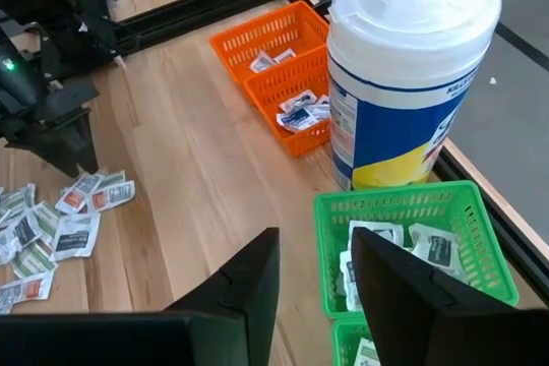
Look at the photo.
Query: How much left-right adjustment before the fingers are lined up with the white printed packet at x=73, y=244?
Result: left: 26.2 centimetres
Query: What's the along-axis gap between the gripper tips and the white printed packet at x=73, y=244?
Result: about 23.3 centimetres
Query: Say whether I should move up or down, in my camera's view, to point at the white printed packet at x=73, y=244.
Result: down
